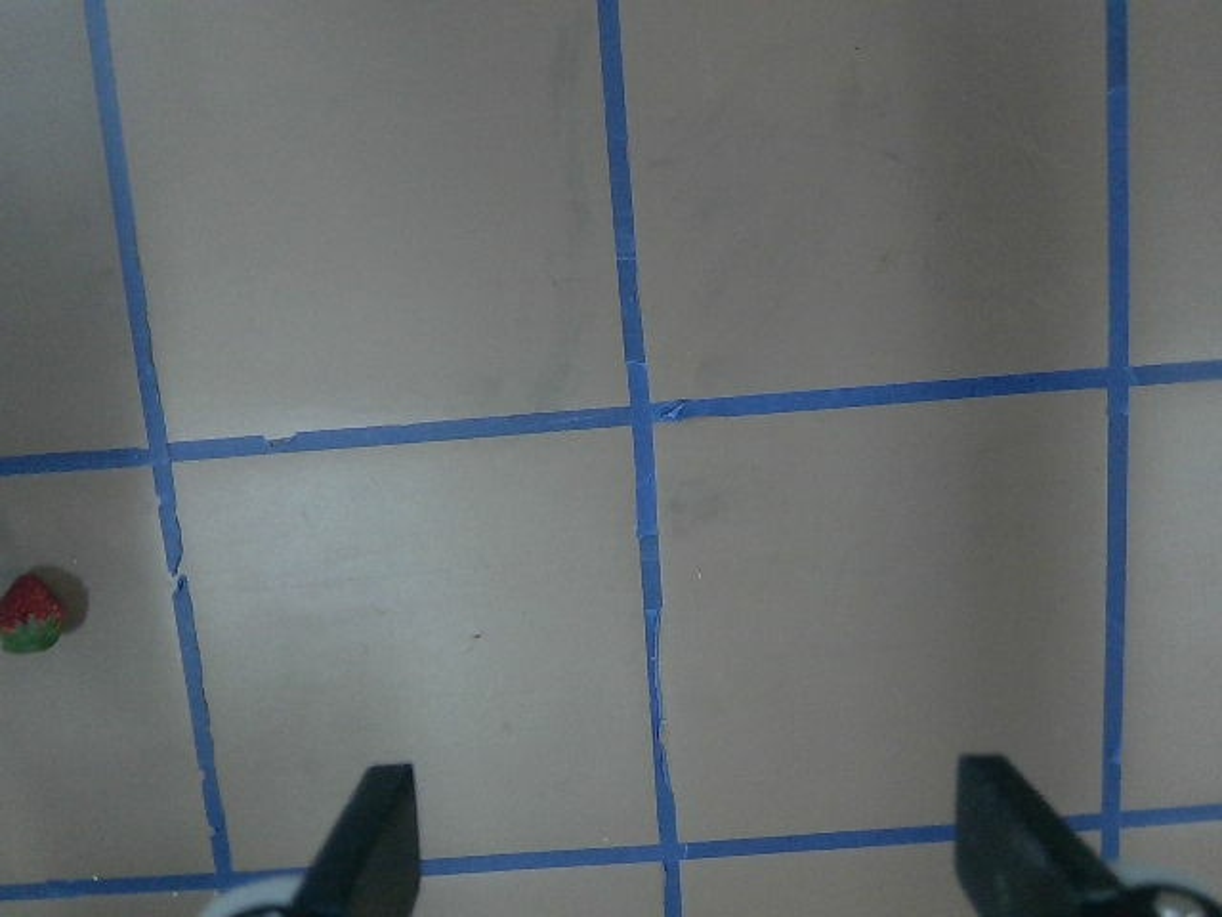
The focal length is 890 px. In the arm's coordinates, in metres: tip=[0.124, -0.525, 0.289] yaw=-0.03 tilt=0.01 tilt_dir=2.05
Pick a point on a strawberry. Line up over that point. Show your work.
Strawberry: pixel (31, 612)
Where the gripper would land: (647, 522)
Gap right in the image ≈ -0.306 m
Gap up in the image ≈ -0.036 m
Image right, in the arm's axes = (cos(yaw), sin(yaw)) = (cos(-0.03), sin(-0.03)) = (1.000, -0.030)
Image up, in the arm's axes = (-sin(yaw), cos(yaw)) = (0.030, 1.000)
Move = gap right × image right + gap up × image up = -0.306 × (1.000, -0.030) + (-0.036) × (0.030, 1.000) = (-0.307, -0.027) m
Goal = tip + move = (0.124, -0.525) + (-0.307, -0.027) = (-0.183, -0.552) m
Length of the move = √((-0.307)² + (-0.027)²) = 0.308 m
Lined up to begin with (within 0.02 m)? 0.308 ≥ 0.02, so no
